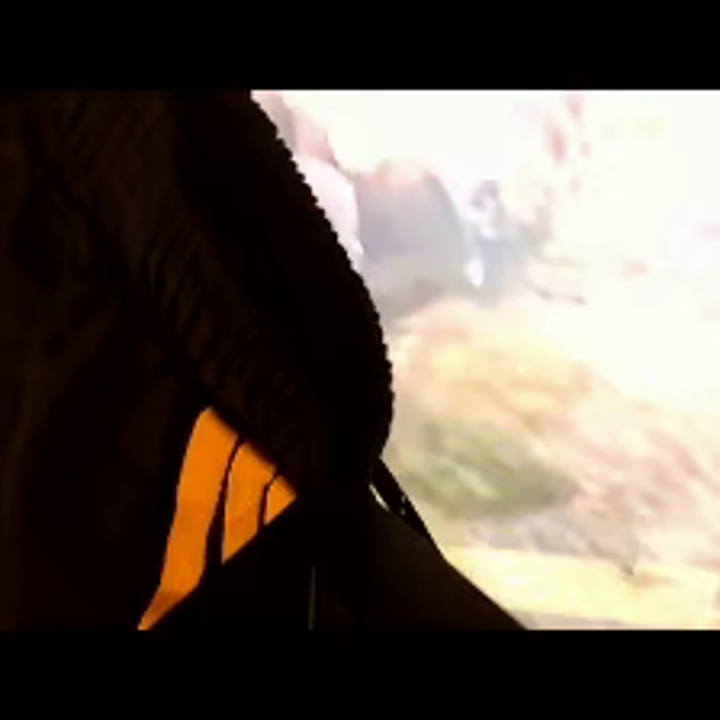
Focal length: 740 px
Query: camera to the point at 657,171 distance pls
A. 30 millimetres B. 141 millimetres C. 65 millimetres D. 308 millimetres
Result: B. 141 millimetres
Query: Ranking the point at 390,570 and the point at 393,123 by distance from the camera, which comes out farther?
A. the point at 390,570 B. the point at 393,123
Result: B. the point at 393,123
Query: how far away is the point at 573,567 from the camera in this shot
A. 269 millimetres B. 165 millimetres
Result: B. 165 millimetres
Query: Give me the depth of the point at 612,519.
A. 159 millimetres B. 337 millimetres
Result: A. 159 millimetres
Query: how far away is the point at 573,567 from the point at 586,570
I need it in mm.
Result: 3 millimetres
